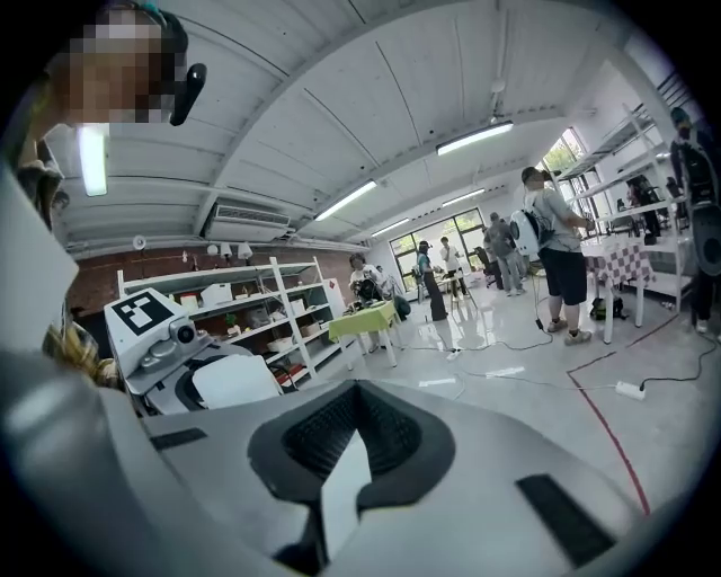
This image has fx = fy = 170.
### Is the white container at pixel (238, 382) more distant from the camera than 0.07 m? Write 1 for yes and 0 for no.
1

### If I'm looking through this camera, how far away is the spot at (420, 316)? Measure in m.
3.792 m

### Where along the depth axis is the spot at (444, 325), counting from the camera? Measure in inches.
108.0 in

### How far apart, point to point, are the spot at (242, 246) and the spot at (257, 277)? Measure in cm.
59.1 cm

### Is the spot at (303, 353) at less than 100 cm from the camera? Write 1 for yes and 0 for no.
0

